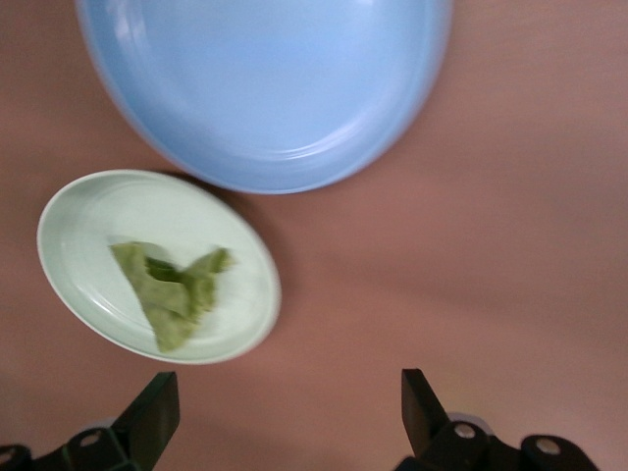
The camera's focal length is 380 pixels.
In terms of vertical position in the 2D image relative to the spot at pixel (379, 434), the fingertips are further up.
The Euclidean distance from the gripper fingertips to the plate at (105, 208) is 230 mm.
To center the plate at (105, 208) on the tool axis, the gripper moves 159 mm left and 66 mm up.
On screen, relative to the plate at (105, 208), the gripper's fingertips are lower.
